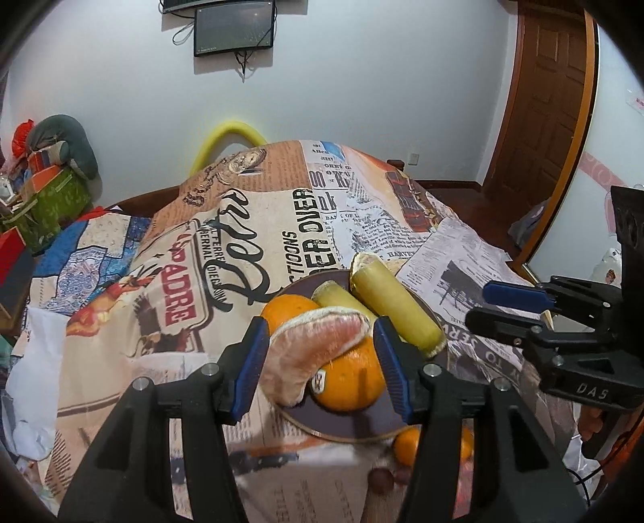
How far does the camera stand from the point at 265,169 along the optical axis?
50.0 cm

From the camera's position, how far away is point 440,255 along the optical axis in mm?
350

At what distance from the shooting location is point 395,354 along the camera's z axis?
3.41 inches

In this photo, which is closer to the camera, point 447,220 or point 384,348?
point 384,348

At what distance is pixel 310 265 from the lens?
341mm

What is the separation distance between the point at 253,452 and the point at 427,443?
0.17 m

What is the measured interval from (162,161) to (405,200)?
132.8 cm

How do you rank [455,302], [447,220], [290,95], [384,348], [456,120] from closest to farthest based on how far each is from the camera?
[384,348]
[455,302]
[447,220]
[290,95]
[456,120]

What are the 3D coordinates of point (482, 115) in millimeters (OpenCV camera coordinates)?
(1347, -1215, 1499)

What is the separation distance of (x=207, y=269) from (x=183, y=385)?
0.26 meters

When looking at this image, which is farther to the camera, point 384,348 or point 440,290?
point 440,290

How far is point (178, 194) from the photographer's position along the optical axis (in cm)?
70.7

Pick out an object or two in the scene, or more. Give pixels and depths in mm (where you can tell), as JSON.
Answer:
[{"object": "wooden door", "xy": [551, 92]}, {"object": "dark round plate", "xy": [346, 426], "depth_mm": 170}]

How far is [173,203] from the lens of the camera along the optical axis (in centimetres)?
50.4

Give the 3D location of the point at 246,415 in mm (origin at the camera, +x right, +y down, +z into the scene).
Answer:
(-64, 132, 172)

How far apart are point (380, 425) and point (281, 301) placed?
141 millimetres

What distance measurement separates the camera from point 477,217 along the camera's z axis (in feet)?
5.41

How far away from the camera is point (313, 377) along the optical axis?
17.0 cm
